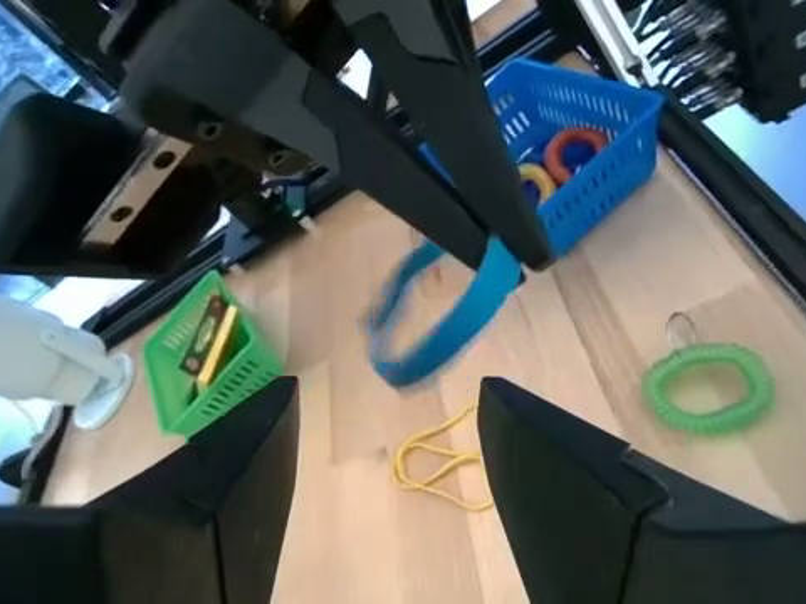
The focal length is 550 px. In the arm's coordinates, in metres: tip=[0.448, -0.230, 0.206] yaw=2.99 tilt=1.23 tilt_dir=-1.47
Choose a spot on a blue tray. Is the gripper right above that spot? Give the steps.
Blue tray: at (585, 118)
Going straight down, the gripper lands: below the image
Offset right in the image ≈ 0.089 m
Offset up in the image ≈ 0.312 m
Image right, in the arm's axes = (cos(yaw), sin(yaw)) = (cos(2.99), sin(2.99)) = (-0.989, 0.151)
Image up, in the arm's axes = (-sin(yaw), cos(yaw)) = (-0.151, -0.989)
Move = offset right · image right + offset up · image up = 0.089 · (-0.989, 0.151) + 0.312 · (-0.151, -0.989) = (-0.135, -0.295) m
Target = tip + move = (0.448, -0.230) + (-0.135, -0.295) = (0.313, -0.525) m
Length of the move = √((-0.135)² + (-0.295)²) = 0.324 m
Lined up (within 0.02 m)? 0.324 ≥ 0.02, so no
